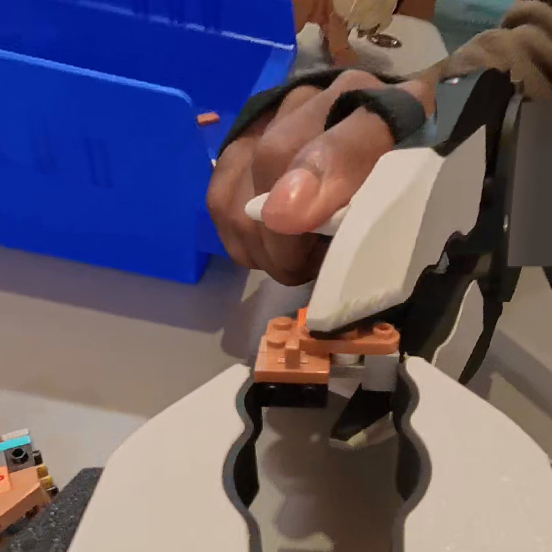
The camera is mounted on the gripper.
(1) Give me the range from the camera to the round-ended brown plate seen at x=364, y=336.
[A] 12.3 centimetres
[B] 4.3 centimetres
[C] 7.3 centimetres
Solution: [A] 12.3 centimetres
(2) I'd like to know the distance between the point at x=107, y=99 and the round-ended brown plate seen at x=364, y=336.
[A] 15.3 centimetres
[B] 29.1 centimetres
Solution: [A] 15.3 centimetres
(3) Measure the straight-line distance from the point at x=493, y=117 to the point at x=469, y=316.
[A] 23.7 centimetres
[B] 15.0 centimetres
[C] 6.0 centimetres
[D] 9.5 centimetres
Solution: [C] 6.0 centimetres
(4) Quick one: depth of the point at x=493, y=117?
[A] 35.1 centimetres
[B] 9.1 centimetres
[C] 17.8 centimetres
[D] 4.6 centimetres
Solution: [C] 17.8 centimetres
